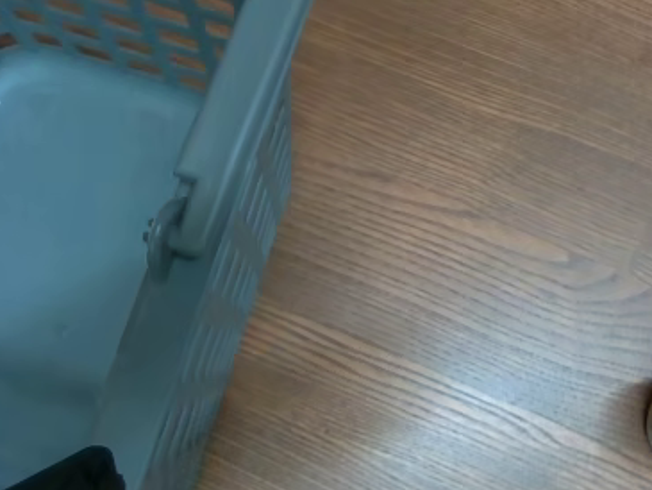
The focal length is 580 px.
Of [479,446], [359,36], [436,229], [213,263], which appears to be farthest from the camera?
[359,36]

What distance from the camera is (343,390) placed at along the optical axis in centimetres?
41.1

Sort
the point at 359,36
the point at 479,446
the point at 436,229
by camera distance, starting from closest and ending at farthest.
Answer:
the point at 479,446 < the point at 436,229 < the point at 359,36

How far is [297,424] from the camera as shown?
40.8cm

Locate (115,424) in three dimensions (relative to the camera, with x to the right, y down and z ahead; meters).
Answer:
(-0.054, 0.047, 0.156)

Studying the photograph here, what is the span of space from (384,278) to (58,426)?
0.242 meters

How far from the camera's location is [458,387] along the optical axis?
1.329 ft

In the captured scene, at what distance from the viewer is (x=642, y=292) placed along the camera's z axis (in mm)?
409

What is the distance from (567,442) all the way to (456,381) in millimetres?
91

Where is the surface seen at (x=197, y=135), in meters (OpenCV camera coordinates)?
(-0.032, -0.028, 0.155)

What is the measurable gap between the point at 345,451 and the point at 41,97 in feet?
1.108

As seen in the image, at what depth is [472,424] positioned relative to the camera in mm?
398

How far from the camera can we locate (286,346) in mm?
420

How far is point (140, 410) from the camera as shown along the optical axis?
0.156 meters

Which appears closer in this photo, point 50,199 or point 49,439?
point 49,439

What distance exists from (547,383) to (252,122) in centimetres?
33.0

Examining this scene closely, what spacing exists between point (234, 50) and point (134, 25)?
26.5cm

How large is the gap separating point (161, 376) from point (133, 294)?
28.3cm

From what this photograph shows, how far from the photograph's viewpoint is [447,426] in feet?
1.311

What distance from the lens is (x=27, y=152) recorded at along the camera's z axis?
452mm

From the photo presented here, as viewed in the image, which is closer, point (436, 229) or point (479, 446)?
point (479, 446)

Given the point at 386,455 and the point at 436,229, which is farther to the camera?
the point at 436,229

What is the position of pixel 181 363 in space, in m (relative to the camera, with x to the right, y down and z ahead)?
(-0.037, 0.031, 0.158)
